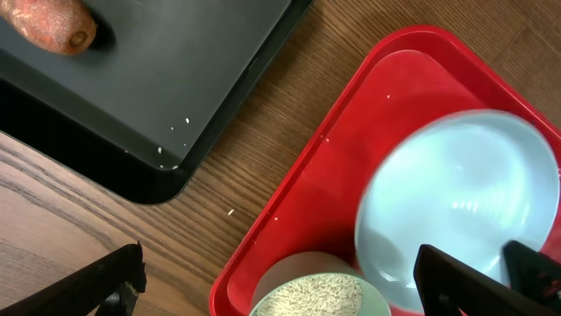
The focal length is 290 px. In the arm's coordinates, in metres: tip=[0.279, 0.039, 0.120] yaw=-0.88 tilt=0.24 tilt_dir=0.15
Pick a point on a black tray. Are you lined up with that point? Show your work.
Black tray: at (175, 79)
Where the gripper would land: (258, 160)
Gap right in the image ≈ -0.057 m
Gap up in the image ≈ 0.060 m
Image right, in the arm's axes = (cos(yaw), sin(yaw)) = (cos(-0.88), sin(-0.88)) = (0.637, -0.771)
Image up, in the arm's axes = (-sin(yaw), cos(yaw)) = (0.771, 0.637)
Move = gap right × image right + gap up × image up = -0.057 × (0.637, -0.771) + 0.060 × (0.771, 0.637) = (0.010, 0.082) m
New position = tip + move = (0.279, 0.039) + (0.010, 0.082) = (0.289, 0.121) m
Distance to move = √(0.010² + 0.082²) = 0.083 m
Lined up (within 0.02 m)? 0.083 ≥ 0.02, so no
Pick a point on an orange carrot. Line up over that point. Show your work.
Orange carrot: at (53, 22)
Where the gripper would land: (258, 160)
Gap right in the image ≈ -0.111 m
Gap up in the image ≈ 0.088 m
Image right, in the arm's axes = (cos(yaw), sin(yaw)) = (cos(-0.88), sin(-0.88)) = (0.637, -0.771)
Image up, in the arm's axes = (-sin(yaw), cos(yaw)) = (0.771, 0.637)
Move = gap right × image right + gap up × image up = -0.111 × (0.637, -0.771) + 0.088 × (0.771, 0.637) = (-0.003, 0.142) m
New position = tip + move = (0.279, 0.039) + (-0.003, 0.142) = (0.276, 0.181) m
Distance to move = √((-0.003)² + 0.142²) = 0.142 m
Lined up to begin with (within 0.02 m)? 0.142 ≥ 0.02, so no
